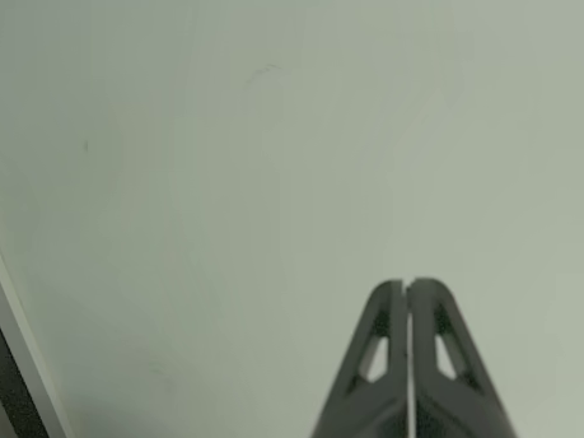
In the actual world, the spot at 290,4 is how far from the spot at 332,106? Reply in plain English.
Taking depth into account, the spot at 290,4 and the spot at 332,106 are 9.1 centimeters apart.
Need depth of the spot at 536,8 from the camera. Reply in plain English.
The camera sees the spot at 536,8 at a depth of 48.8 centimeters.
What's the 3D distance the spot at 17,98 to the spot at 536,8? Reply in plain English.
The estimated distance from the spot at 536,8 to the spot at 17,98 is 46.5 centimeters.
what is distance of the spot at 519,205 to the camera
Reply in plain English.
The spot at 519,205 has a depth from the camera of 57.7 centimeters.
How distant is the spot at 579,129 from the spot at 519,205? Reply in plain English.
The straight-line distance between the spot at 519,205 and the spot at 579,129 is 9.1 centimeters.
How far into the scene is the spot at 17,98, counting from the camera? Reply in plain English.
Looking through the camera, the spot at 17,98 is about 61.3 centimeters away.
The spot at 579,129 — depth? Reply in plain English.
Looking through the camera, the spot at 579,129 is about 53.0 centimeters away.
